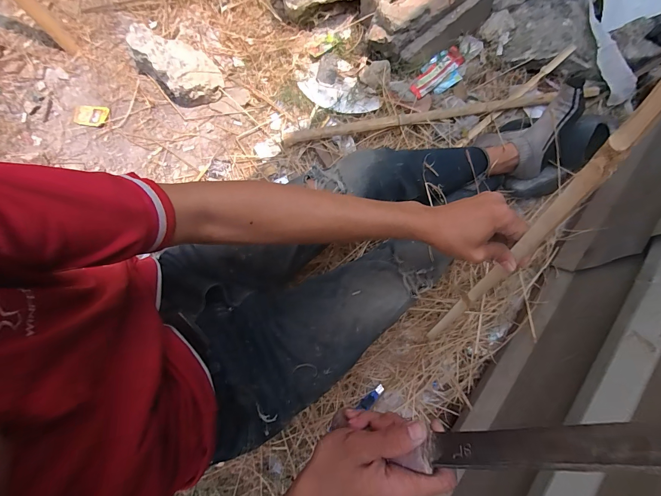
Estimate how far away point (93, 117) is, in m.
0.97
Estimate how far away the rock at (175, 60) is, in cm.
96.1
